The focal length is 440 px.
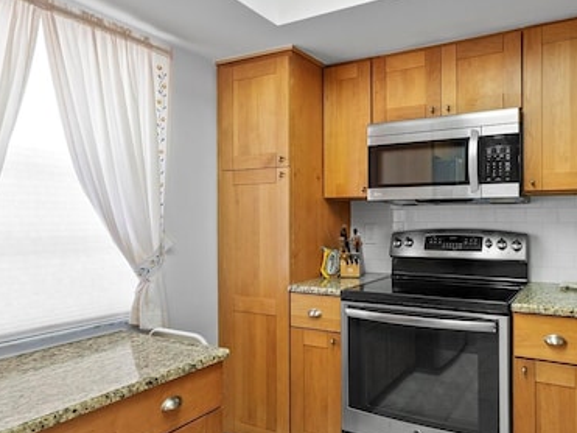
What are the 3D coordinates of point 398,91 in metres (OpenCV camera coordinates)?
(0.60, -0.67, 2.33)

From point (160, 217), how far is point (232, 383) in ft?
3.34

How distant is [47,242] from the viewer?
6.51 feet

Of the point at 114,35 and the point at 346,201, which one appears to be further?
the point at 346,201

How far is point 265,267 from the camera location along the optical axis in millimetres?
2458

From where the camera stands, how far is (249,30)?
7.22 feet

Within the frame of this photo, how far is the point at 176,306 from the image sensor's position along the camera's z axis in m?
2.48

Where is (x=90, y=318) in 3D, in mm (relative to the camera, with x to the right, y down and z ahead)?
(-838, 449, 2113)

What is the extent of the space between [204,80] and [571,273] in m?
2.25

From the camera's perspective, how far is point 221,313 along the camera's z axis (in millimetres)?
2638

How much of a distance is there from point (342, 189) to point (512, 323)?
1.19 m

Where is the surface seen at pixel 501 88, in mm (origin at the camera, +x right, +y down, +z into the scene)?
(1036, -624, 2012)

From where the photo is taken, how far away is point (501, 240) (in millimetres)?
2186

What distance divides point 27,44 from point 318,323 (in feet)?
5.47

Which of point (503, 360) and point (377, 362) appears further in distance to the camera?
point (377, 362)

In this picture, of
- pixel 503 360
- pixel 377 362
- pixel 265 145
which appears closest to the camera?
pixel 503 360

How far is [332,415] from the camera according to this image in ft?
7.23

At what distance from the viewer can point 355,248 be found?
106 inches

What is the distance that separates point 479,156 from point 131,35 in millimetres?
1717

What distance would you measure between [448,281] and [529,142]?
2.77 feet

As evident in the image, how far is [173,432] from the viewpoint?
1594 millimetres

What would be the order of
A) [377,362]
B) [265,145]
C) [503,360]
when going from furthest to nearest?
[265,145], [377,362], [503,360]
